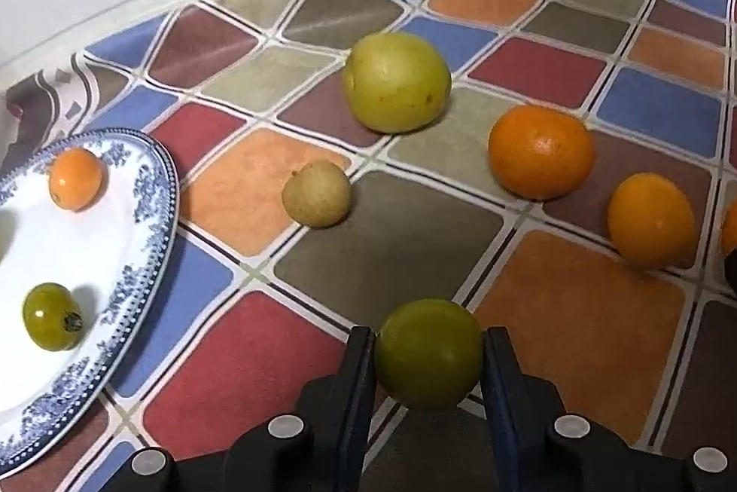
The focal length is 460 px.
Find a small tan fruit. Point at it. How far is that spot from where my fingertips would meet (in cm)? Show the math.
Where the fingertips would meet: at (426, 343), depth ≈ 13.1 cm
Small tan fruit: at (318, 195), depth ≈ 17.3 cm
Forward = object depth - fingertip depth = 17.3 - 13.1 = 4.2 cm
Right of the fingertips ≈ -4.2 cm
Down from the fingertips ≈ -4.5 cm
Distance = sqrt(forward^2 + right^2 + down^2) = sqrt(4.2^2 + (-4.2)^2 + (-4.5)^2) = 7.5 cm
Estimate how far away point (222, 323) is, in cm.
15.8
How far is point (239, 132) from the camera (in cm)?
23.6
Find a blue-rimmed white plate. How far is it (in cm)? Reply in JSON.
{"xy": [117, 256], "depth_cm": 17.5}
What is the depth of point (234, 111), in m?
0.251
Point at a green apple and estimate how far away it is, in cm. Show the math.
Pixel: (393, 79)
Edges: (342, 82), (450, 82)
Size in pixels = 450 - 342 = 108 px
Actual size ≈ 5.0 cm
Distance = focal length * actual size / size in pixels = 460 * 5.0 / 108 = 21.3 cm
